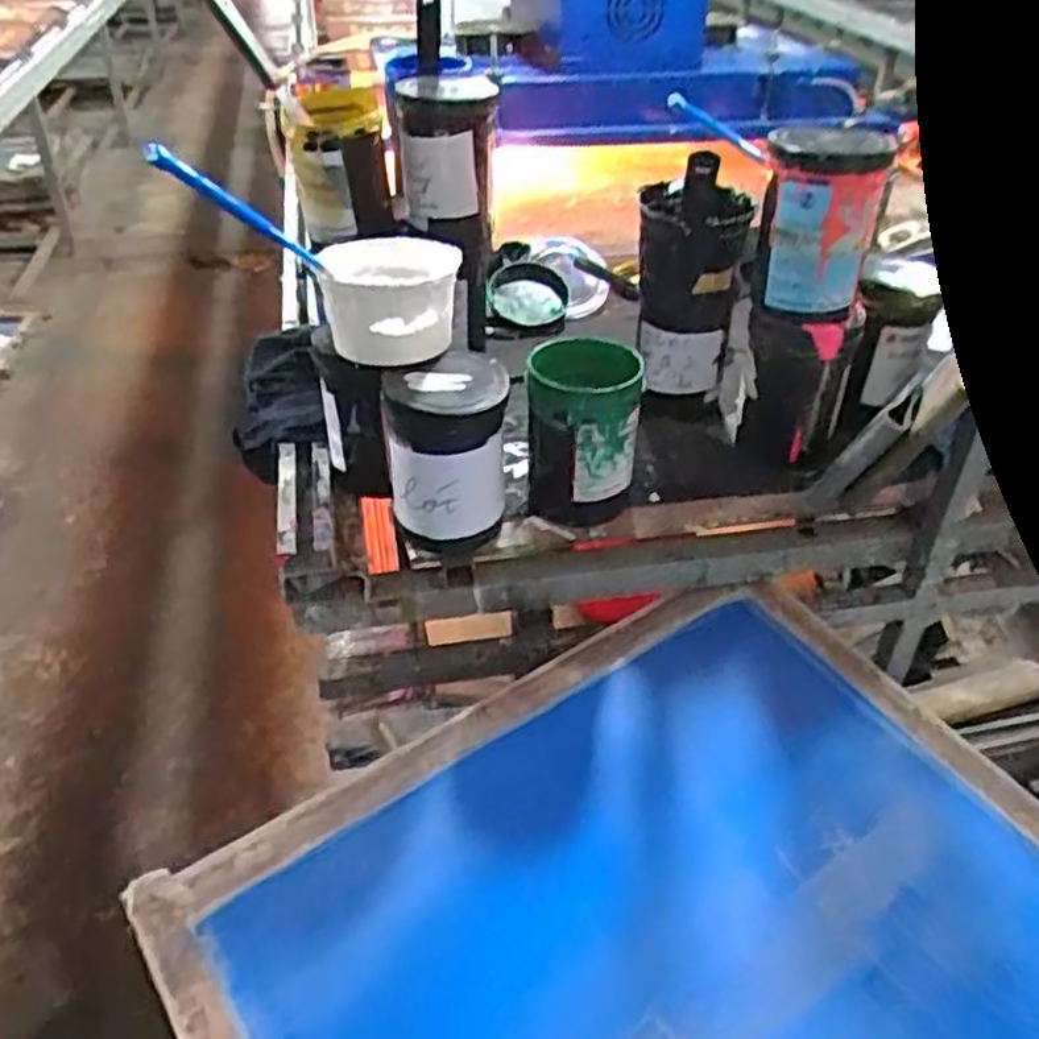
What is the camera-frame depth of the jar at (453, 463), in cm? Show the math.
Edges: (449, 350), (449, 554)
Physical span across the view ~ 19.0 cm
Span in pixels = 554 - 350 = 204 px
Focal length ~ 910 px
Distance from the camera = focal length * physical span / span in pixels = 910 * 19.0 / 204 = 84.8 cm
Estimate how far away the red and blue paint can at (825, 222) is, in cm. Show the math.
Edges: (824, 125), (824, 317)
Physical span across the view ~ 18.2 cm
Span in pixels = 317 - 125 = 192 px
Distance from the camera = focal length * physical span / span in pixels = 910 * 18.2 / 192 = 86.3 cm
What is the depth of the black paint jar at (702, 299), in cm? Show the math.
Edges: (699, 150), (689, 418)
Physical span across the view ~ 28.4 cm
Span in pixels = sqrt((699 - 689)**2 + (418 - 150)**2) = 268 px
Distance from the camera = focal length * physical span / span in pixels = 910 * 28.4 / 268 = 96.4 cm
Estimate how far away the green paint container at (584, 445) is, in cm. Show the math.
Edges: (584, 337), (584, 527)
Physical span across the view ~ 18.3 cm
Span in pixels = 527 - 337 = 190 px
Distance from the camera = focal length * physical span / span in pixels = 910 * 18.3 / 190 = 87.6 cm
